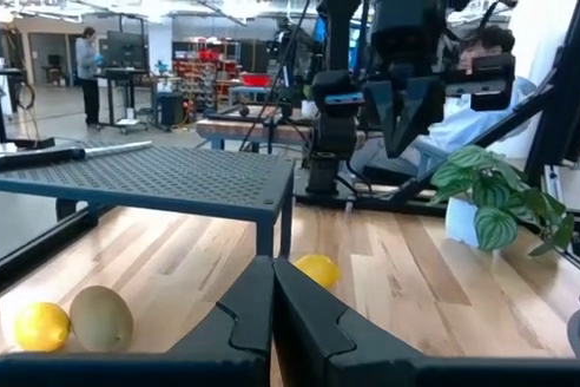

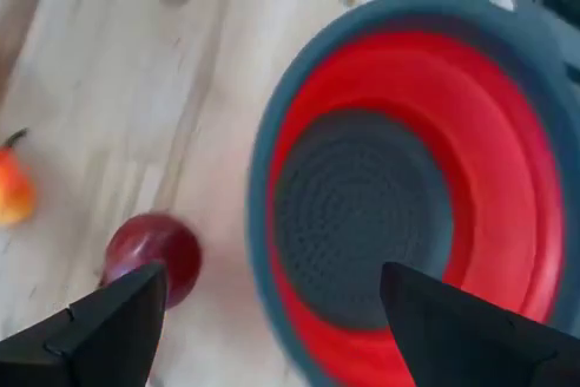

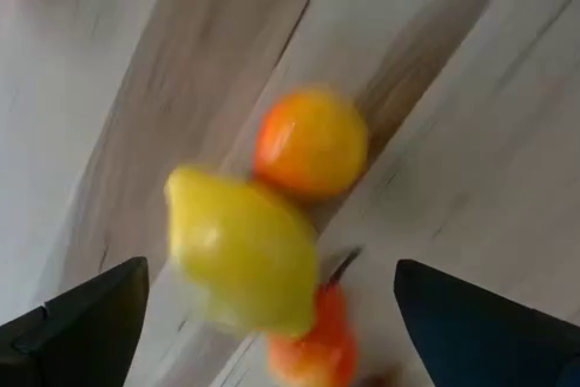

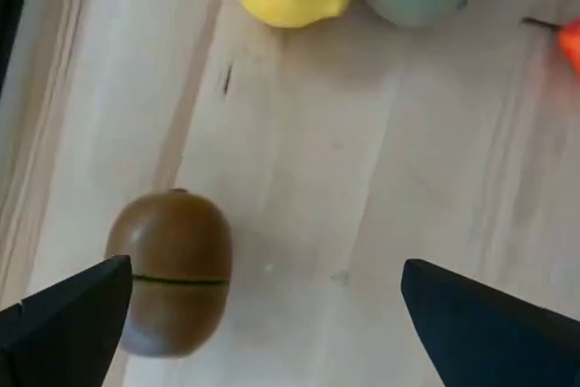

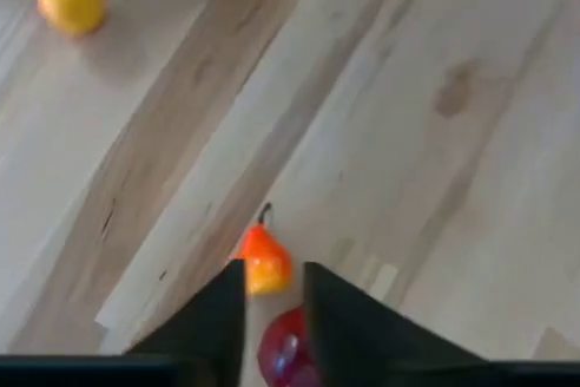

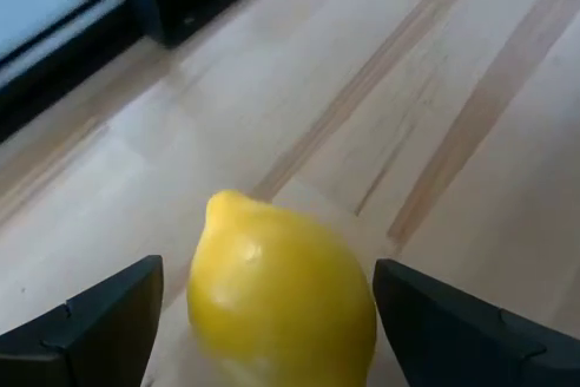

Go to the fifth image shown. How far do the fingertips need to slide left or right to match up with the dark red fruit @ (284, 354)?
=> 1.1cm to the right to line up with the dark red fruit @ (284, 354).
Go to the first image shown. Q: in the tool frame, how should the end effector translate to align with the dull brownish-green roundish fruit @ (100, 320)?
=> Shift 14.3cm to the left and 16.8cm down.
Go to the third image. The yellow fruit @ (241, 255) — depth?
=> 10.9cm.
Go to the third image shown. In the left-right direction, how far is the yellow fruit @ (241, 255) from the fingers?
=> 0.9cm to the left to line up with the yellow fruit @ (241, 255).
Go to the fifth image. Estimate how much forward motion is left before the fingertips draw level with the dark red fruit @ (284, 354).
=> About 4.5cm along the axis.
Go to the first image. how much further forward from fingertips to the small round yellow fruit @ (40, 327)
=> 20.5cm or so.
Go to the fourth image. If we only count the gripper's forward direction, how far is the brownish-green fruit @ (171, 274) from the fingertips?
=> The brownish-green fruit @ (171, 274) is 2.2cm ahead.
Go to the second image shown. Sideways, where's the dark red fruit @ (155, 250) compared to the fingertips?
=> 5.1cm to the left, roughly.
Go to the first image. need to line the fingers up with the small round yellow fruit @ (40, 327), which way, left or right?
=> My answer: left.
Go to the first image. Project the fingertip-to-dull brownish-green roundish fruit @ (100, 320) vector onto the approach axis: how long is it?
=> Roughly 21.6cm.
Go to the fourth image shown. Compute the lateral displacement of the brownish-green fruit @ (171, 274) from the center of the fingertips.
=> 3.3cm to the left to line up with the brownish-green fruit @ (171, 274).
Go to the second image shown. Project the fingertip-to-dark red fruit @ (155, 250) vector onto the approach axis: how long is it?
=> Close to 7.8cm.
